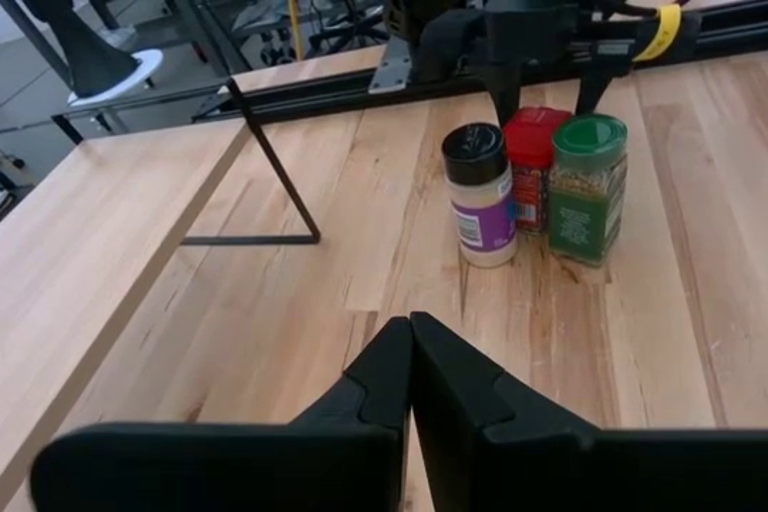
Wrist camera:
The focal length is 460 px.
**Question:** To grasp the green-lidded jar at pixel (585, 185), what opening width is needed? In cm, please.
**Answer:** That'd be about 5.0cm.

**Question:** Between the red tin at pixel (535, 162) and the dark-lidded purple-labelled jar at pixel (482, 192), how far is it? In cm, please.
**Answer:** 5.1cm

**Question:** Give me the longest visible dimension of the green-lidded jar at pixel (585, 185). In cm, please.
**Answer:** It measures roughly 10.9cm.

